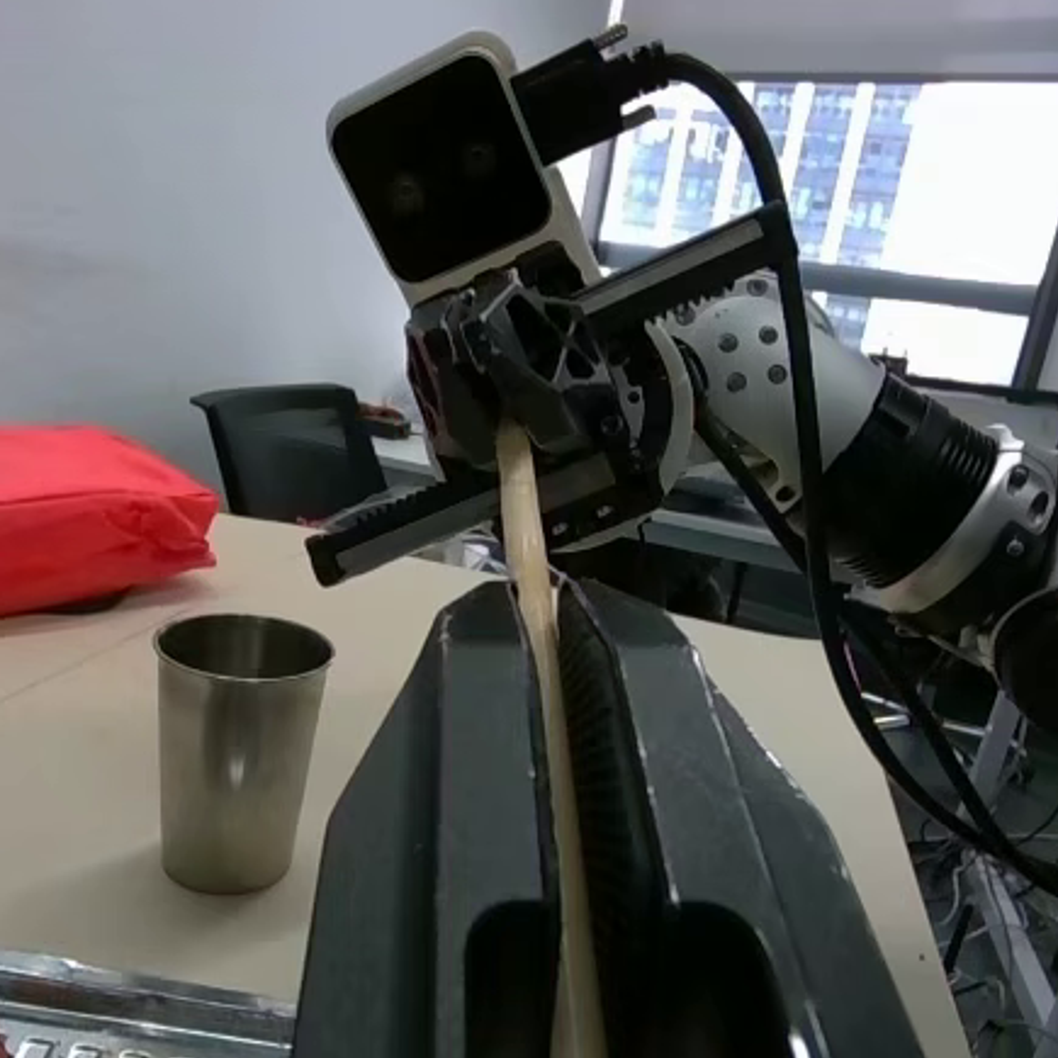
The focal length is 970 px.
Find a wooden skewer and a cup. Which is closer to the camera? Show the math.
Wooden skewer: pixel (577, 1056), depth ≈ 6.5 cm
Cup: pixel (246, 818), depth ≈ 33.6 cm
Comparison: 6.5 < 33.6
Closer: wooden skewer
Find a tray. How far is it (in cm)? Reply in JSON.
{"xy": [117, 1051], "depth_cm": 25.1}
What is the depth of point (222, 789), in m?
0.33
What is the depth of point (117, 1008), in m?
0.26
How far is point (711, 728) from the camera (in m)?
0.07
